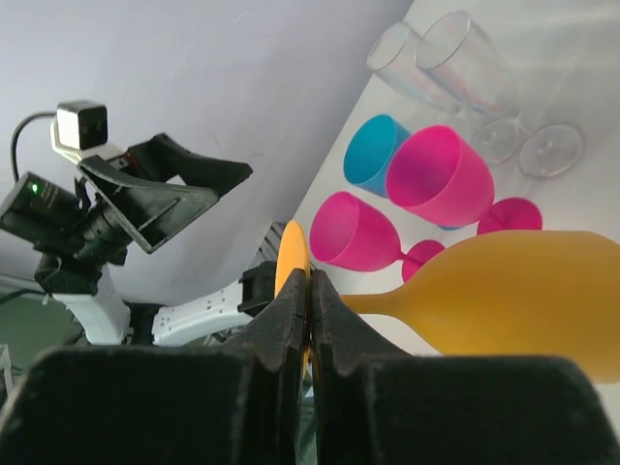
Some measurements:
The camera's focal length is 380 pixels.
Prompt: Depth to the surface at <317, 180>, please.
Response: Close to 0.805 metres.

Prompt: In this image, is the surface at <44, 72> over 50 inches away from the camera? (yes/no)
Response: no

